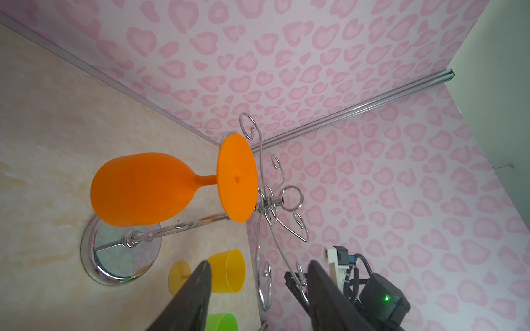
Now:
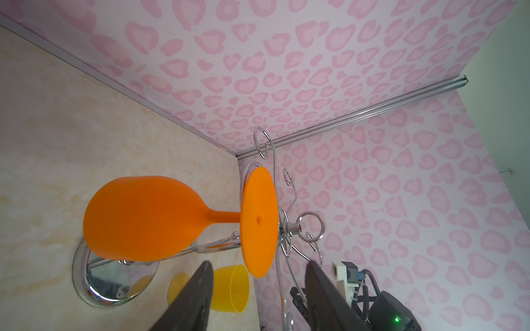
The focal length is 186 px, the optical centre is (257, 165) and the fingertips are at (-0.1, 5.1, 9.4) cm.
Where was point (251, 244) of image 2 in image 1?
[230, 199]
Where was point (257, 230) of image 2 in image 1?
[236, 187]
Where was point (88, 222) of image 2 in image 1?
[93, 194]
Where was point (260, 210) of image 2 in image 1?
[238, 171]
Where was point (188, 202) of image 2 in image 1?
[179, 170]
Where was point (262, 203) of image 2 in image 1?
[240, 165]
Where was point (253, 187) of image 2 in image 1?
[230, 149]
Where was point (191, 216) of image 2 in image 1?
[182, 181]
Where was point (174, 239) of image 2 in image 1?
[168, 201]
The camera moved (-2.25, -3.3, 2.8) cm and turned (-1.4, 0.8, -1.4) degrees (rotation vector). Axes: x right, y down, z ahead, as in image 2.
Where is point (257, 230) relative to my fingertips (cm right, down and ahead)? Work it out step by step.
Same point in image 1: (236, 187)
Lens distortion: small
Corrected for the turn = (236, 187) rotated by (1.4, -0.8, 1.4) degrees = (233, 182)
Parallax in y = 182 - 230 = -48 px
Pixels from centre = 182 - 165 = 17 px
Depth = (focal length * move down - pixels from centre * move ahead) / parallax = (186 * (-3.3) - 17 * 2.8) / (-48) = (-613.8 - 47.6) / (-48) = -661.4 / (-48) = 13.8 cm
Right of the camera ~ -0.1 cm
Down from the camera ~ 4.5 cm
From the fingertips = (right, down, depth) - fingertips = (-0.1, 4.5, 13.8) - (-0.1, 5.1, 9.4) = (0.0, -0.6, 4.4) cm
Between the fingers? no
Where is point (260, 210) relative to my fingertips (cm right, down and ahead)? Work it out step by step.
Same point in image 1: (238, 171)
Lens distortion: small
Corrected for the turn = (238, 171) rotated by (1.4, -0.8, 1.4) degrees = (235, 166)
Parallax in y = 166 - 210 = -44 px
Pixels from centre = 166 - 165 = 1 px
Depth = (focal length * move down - pixels from centre * move ahead) / parallax = (186 * (-3.3) - 1 * 2.8) / (-44) = (-613.8 - 2.8) / (-44) = -616.6 / (-44) = 14.0 cm
Right of the camera ~ 0.2 cm
Down from the camera ~ 3.2 cm
From the fingertips = (right, down, depth) - fingertips = (0.2, 3.2, 14.0) - (-0.1, 5.1, 9.4) = (0.3, -1.9, 4.6) cm
Between the fingers? no
